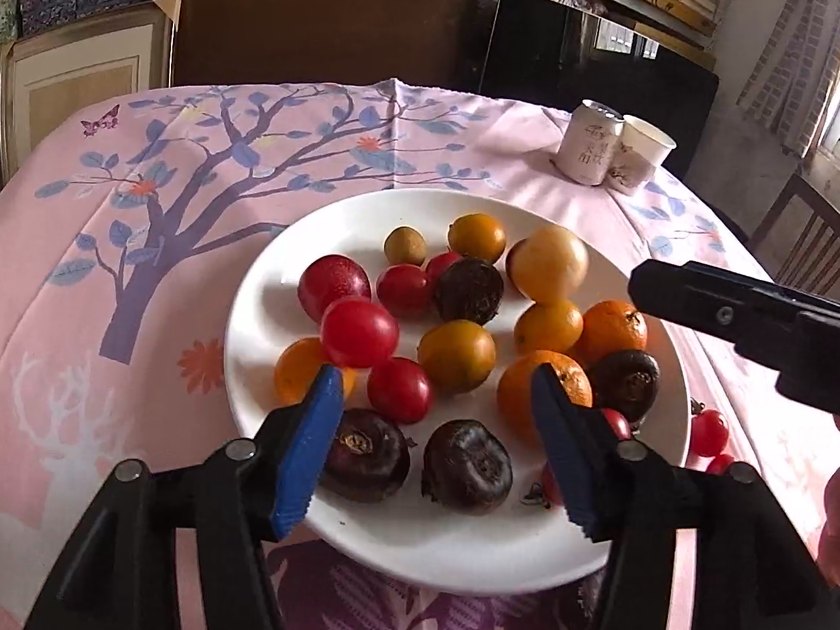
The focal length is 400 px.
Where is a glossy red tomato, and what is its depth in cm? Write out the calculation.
Pixel: (330, 277)
Endpoints: (299, 299), (363, 270)
Apparent size = √((363 - 299)² + (299 - 270)²) = 70 px
Actual size ≈ 3.7 cm
Distance from the camera = focal length · actual size / apparent size = 400 · 3.7 / 70 = 21.1 cm
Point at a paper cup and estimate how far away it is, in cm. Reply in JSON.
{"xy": [642, 148], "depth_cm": 41.0}
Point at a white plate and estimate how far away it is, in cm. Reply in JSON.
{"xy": [519, 549], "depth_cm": 14.0}
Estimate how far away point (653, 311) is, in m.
0.12
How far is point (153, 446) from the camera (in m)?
0.15
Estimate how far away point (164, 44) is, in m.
0.73
